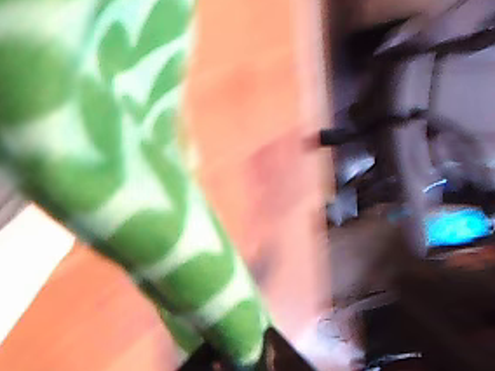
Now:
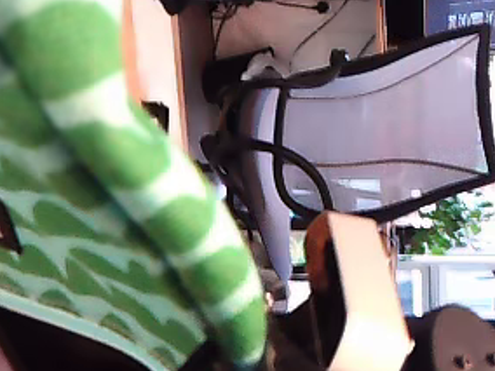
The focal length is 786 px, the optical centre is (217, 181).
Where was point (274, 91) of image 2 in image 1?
[429, 56]
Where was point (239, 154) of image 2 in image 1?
[387, 121]
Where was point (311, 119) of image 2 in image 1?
[466, 85]
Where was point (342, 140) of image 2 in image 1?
out of view
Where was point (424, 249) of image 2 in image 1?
out of view
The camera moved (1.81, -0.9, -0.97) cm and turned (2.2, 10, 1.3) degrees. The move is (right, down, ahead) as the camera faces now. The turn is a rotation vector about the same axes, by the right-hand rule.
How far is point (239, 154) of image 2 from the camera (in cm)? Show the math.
Same point in image 1: (387, 121)
Lens distortion: small
With the camera's turn undone = (387, 121) rotated by (-2.2, -10, -1.3) degrees = (246, 150)
Parallax in x = 246 - 239 = 7 px, too small to triangulate
Depth ≈ 216.6 cm
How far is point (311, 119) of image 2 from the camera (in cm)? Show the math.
Same point in image 1: (466, 85)
Lens distortion: small
With the camera's turn undone = (466, 85) rotated by (-2.2, -10, -1.3) degrees = (319, 115)
Parallax in x = 319 - 311 = 8 px, too small to triangulate
Depth ≈ 217.0 cm
